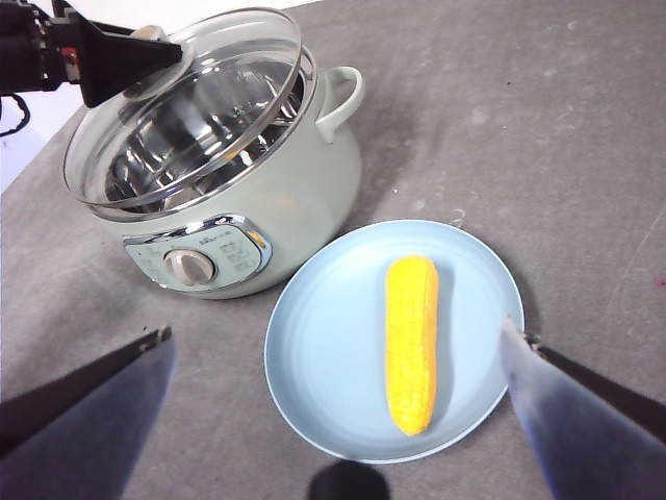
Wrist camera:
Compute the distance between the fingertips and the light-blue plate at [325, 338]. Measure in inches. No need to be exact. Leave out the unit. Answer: 10
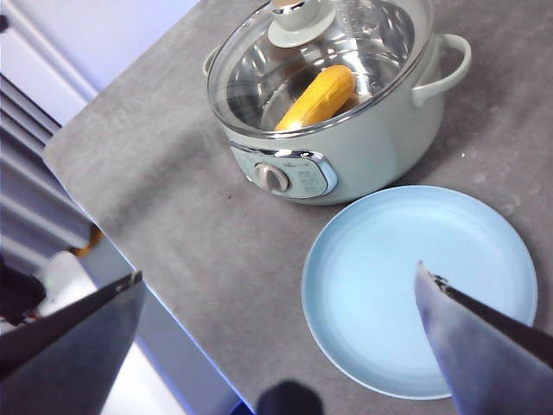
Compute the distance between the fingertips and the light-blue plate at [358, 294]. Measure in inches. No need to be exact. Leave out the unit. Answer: 11
